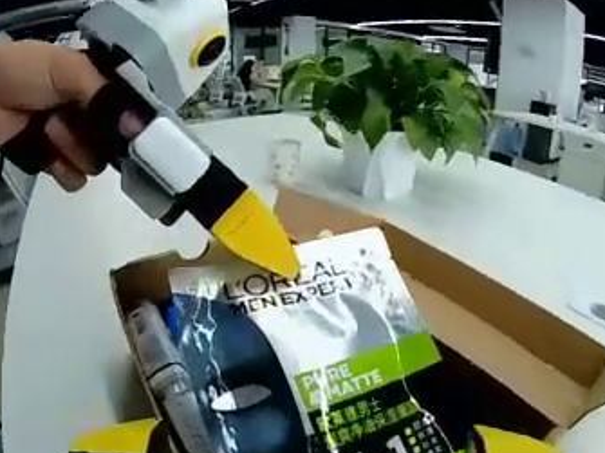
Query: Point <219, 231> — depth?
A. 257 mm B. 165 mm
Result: B
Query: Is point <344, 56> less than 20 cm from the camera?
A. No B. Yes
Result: A
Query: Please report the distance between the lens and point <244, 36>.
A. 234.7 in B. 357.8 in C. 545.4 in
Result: A
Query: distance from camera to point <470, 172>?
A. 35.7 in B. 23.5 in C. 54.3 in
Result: A
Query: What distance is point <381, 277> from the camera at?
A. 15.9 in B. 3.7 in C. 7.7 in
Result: C
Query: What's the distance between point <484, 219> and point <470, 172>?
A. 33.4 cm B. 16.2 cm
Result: A
